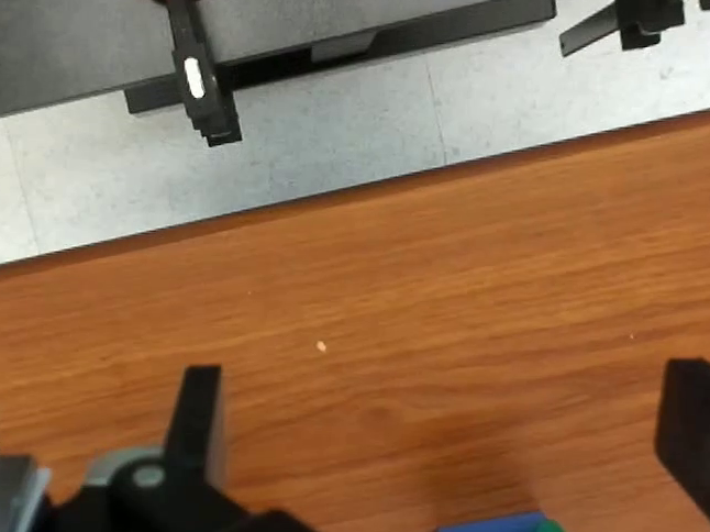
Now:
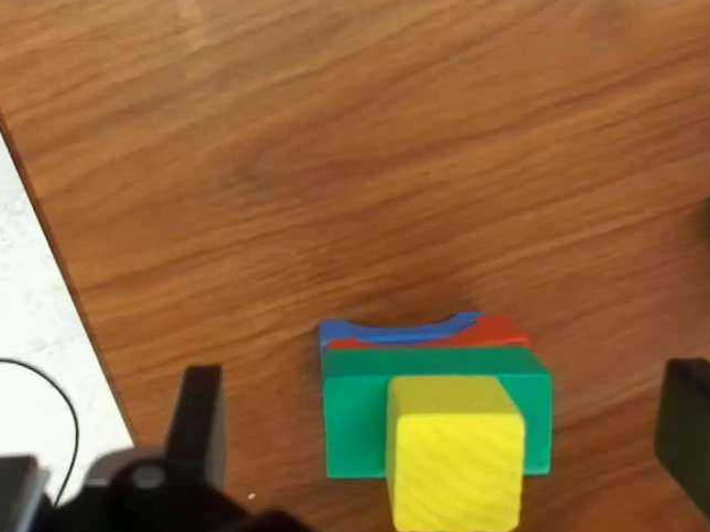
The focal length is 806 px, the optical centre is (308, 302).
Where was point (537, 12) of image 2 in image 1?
[336, 407]
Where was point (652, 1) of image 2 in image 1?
[405, 410]
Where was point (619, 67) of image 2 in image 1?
[383, 445]
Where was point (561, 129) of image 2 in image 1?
[344, 477]
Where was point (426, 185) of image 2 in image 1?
[257, 499]
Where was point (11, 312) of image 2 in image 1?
out of view
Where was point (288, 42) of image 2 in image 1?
hidden
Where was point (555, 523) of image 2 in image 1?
out of view
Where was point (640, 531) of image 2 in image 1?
out of view
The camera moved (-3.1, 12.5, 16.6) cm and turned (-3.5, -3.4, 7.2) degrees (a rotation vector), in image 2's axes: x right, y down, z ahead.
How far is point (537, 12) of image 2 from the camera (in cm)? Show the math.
In image 1: (336, 407)
Lens distortion: small
With the camera's turn undone = (336, 407) rotated by (3.5, 3.4, -7.2) degrees = (393, 350)
Shift in y = 350 - 12 = 338 px
Pixels from centre = 350 - 302 = 48 px
Depth = (focal length * move down - pixels from centre * move ahead) / shift = (806 * 12.5 - 48 * 16.6) / 338 = (10075 - 796.8) / 338 = 9278.2 / 338 = 27.5 cm
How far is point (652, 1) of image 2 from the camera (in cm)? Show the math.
In image 1: (405, 410)
Lens distortion: small
With the camera's turn undone = (405, 410) rotated by (3.5, 3.4, -7.2) degrees = (463, 345)
Shift in y = 345 - 1 = 344 px
Pixels from centre = 345 - 302 = 43 px
Depth = (focal length * move down - pixels from centre * move ahead) / shift = (806 * 12.5 - 43 * 16.6) / 344 = (10075 - 713.8) / 344 = 9361.2 / 344 = 27.2 cm
